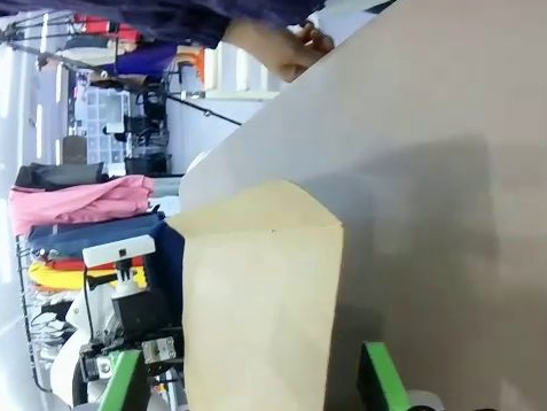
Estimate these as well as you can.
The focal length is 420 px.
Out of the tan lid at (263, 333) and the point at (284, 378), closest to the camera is the point at (284, 378).
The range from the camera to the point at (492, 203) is 14.4 centimeters.
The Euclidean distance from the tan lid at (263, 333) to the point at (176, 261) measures 38.1 centimeters.
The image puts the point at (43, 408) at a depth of 490.0 centimeters.
